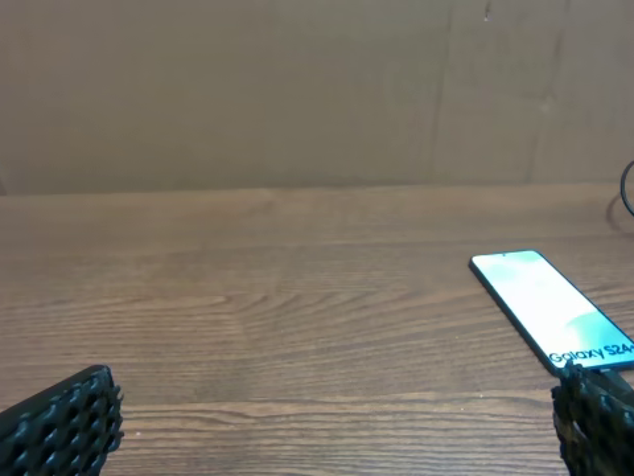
[request] What is the depth separation between the spot at pixel (437, 357) and the spot at pixel (369, 53), the farther of the two (metres)? Number only.
[reply] 0.217
[request] What is the distance between the camera and the spot at pixel (38, 33) (metres)? Number only.
[reply] 0.544
[request] What's the difference between how far the spot at pixel (24, 158) is and how far the spot at pixel (530, 415) is from the camera (metres)? Number only.
[reply] 0.348
[request] In three-dimensional space, how far apart are the spot at pixel (369, 53) and the spot at pixel (38, 33) (metres)? Number only.
[reply] 0.419
[request] distance camera the spot at pixel (280, 274)
[metres] Number only.
[reply] 0.434
[request] Estimate the camera's range to the spot at pixel (163, 273). [metres] Number only.
[reply] 0.440
[request] Can you measure the spot at pixel (280, 274) to the spot at pixel (437, 357) (metres)? Number only.
[reply] 0.176
